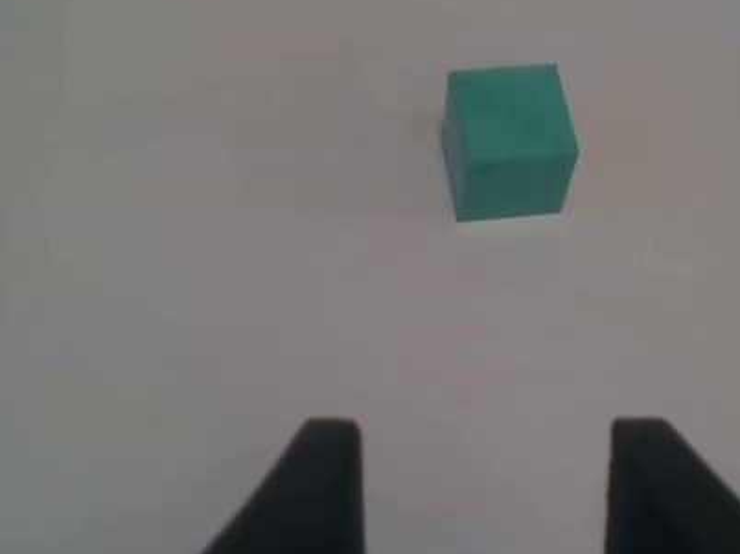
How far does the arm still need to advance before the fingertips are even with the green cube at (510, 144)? about 24.6 cm
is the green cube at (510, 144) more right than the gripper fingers yes
